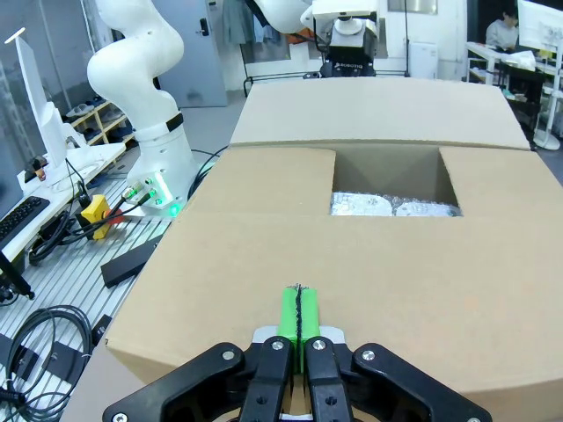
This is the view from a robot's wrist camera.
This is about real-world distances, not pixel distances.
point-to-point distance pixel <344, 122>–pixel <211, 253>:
8.2 in
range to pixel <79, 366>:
15.4 in
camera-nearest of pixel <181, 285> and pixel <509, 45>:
pixel <181, 285>
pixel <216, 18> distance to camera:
127.8 in
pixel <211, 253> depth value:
8.2 in
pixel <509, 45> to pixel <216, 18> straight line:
127.9 in
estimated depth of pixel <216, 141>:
111.9 in
